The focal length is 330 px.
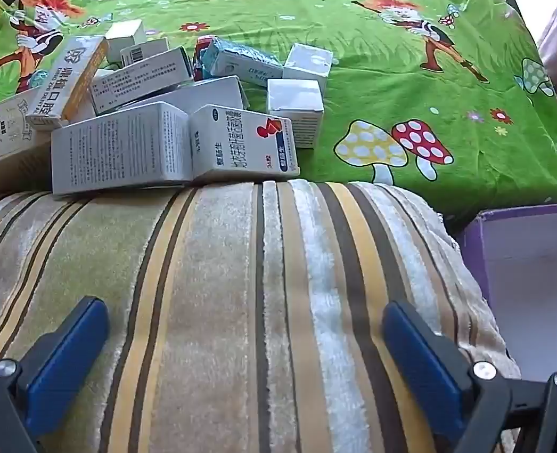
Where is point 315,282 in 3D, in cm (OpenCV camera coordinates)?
(1.4, 2.0, 11.7)

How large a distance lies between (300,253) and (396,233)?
0.052m

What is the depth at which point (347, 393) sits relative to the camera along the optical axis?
0.086 metres

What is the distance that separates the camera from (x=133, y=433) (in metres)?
0.072

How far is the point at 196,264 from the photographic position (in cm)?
12.0

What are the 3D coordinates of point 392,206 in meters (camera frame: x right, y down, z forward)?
(0.061, -0.010, 0.169)

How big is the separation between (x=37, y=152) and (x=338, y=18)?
41.2 cm

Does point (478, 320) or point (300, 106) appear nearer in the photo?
point (478, 320)

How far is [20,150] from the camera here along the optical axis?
0.162 meters

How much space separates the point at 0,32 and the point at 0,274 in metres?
0.446

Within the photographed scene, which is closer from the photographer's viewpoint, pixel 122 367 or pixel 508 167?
pixel 122 367

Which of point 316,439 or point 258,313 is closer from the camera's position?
point 316,439

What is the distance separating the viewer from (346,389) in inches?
3.41

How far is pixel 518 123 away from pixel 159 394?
437 millimetres

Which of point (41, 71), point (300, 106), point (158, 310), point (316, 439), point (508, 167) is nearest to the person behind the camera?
point (316, 439)

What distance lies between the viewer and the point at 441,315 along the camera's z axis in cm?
11.3

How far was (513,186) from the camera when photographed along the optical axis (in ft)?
0.850

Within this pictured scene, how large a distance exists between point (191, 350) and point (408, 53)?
41.6cm

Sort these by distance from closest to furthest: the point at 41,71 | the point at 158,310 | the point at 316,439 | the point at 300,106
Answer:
the point at 316,439 < the point at 158,310 < the point at 300,106 < the point at 41,71

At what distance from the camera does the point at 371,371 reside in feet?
0.303

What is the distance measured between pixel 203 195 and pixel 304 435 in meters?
0.120

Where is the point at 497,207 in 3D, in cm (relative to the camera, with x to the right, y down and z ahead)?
(21.1, -1.4, 26.3)

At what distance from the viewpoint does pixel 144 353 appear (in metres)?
0.094
